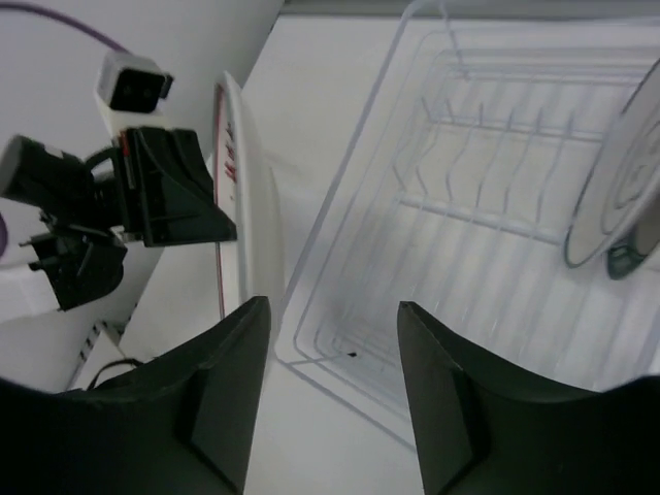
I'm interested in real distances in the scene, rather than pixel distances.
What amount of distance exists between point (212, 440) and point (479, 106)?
489mm

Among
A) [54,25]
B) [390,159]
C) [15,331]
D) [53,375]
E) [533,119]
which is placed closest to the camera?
[533,119]

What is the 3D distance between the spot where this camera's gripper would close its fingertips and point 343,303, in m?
0.365

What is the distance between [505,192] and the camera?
43.3cm

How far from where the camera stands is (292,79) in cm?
68.7

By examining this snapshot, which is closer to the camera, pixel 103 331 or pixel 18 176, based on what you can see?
pixel 18 176

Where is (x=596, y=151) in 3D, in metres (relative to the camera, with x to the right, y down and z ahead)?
(0.255, -0.100, 0.395)

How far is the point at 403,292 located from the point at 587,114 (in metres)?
0.265

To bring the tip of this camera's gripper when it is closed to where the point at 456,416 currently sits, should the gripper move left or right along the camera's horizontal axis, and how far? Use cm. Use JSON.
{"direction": "right", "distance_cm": 2.6}

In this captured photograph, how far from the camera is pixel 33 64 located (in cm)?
61.6

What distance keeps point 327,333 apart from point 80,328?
23.73 inches

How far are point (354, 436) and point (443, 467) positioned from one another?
40.0 centimetres

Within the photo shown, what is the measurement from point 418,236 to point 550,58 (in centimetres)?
24.5

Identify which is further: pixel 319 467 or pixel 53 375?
pixel 53 375

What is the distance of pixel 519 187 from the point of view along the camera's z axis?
42.8 cm

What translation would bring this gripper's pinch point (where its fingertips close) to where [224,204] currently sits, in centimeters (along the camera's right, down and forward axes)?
(-8.9, -6.0, 17.9)

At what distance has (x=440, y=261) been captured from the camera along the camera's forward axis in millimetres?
455

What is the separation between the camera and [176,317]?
0.692 meters

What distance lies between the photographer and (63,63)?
641 millimetres

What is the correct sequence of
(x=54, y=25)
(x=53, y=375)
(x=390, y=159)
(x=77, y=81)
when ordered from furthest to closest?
(x=53, y=375) > (x=77, y=81) > (x=54, y=25) > (x=390, y=159)

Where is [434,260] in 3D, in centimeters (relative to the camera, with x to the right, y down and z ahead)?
(11.0, 0.9, 45.9)

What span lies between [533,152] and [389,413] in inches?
12.62

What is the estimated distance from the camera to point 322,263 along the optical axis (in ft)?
1.798

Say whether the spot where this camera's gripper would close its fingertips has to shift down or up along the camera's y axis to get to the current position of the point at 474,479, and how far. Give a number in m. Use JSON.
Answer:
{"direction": "down", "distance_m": 0.018}

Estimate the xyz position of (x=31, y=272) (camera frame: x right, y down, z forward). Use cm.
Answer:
(-27.7, 1.8, 36.2)

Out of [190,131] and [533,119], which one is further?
[533,119]

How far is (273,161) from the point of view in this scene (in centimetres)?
65.5
